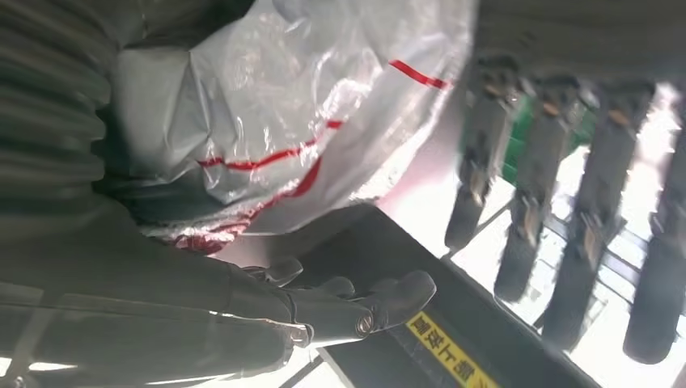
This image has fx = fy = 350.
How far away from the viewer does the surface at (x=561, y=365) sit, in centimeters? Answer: Estimated at 26.0 centimeters.
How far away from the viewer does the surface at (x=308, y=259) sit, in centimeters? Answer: Estimated at 33.6 centimeters.
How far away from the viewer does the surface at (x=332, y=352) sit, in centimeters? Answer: Estimated at 28.4 centimeters.
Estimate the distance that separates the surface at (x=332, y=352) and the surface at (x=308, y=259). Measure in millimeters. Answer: Looks like 88 millimeters.
